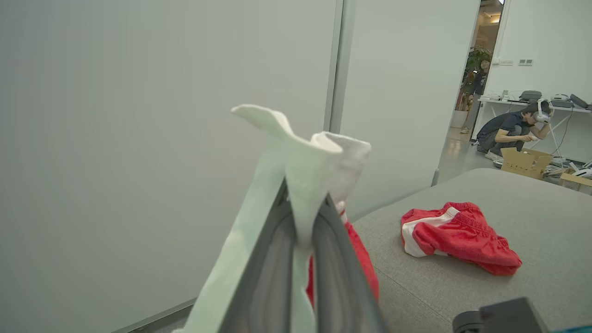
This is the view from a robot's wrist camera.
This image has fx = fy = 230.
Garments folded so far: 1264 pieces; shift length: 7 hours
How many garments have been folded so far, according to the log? 1264 pieces
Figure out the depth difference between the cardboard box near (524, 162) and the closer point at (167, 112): Just about 141.5 cm.
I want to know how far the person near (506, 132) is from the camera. It's about 224.1 cm away.
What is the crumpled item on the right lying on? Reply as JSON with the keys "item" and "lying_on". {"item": "red and white cloth", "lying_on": "grey surface"}
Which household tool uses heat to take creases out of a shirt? An iron
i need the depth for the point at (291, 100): Close to 62.1 cm.
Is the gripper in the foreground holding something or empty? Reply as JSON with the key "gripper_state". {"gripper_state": "holding something"}
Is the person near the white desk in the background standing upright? No, crouching.
